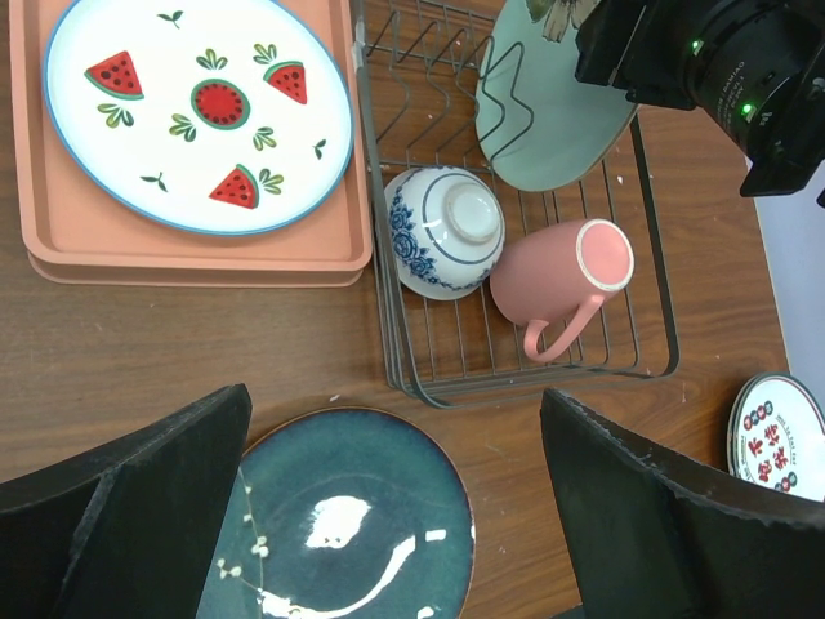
Gripper shoves the pink mug sideways, camera view: which way does it go, left or right? Answer: right
To push the pink mug aside, should the gripper travel along the left or right part of the frame? Answer: right
